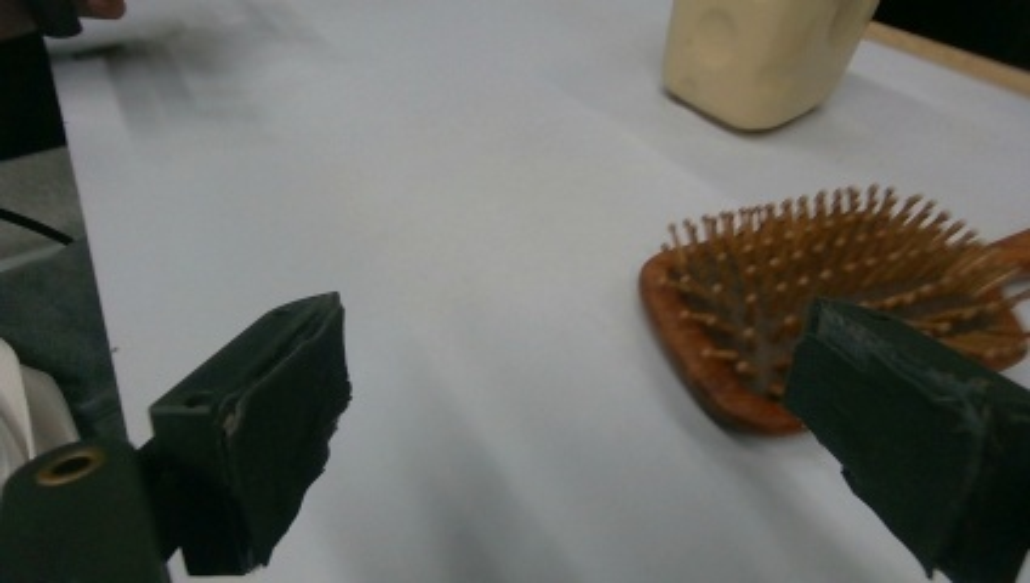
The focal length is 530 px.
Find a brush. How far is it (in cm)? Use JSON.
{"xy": [788, 292], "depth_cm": 18.9}
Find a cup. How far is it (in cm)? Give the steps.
Pixel: (761, 57)
Edge pixels: (664, 66), (846, 66)
Apparent size = 846 − 664 = 182 px
Physical size ≈ 9.9 cm
Distance = focal length × physical size ÷ apparent size = 530 × 9.9 ÷ 182 = 28.8 cm
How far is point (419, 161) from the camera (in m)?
0.28
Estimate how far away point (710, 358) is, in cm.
17.7
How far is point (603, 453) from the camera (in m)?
0.17
